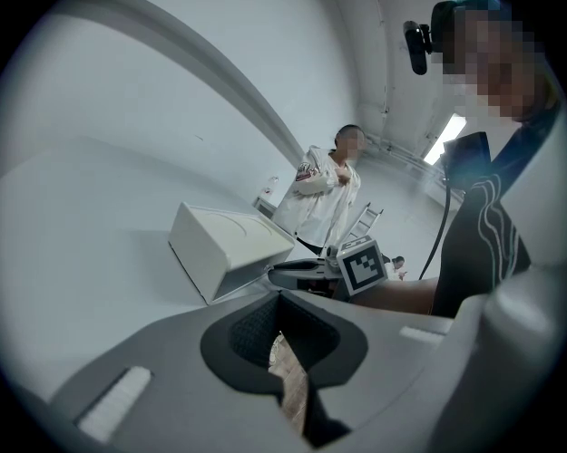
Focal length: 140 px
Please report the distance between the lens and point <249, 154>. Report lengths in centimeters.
118cm.

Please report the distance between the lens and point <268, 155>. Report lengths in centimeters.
135cm.

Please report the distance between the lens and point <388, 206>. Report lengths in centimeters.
289cm.

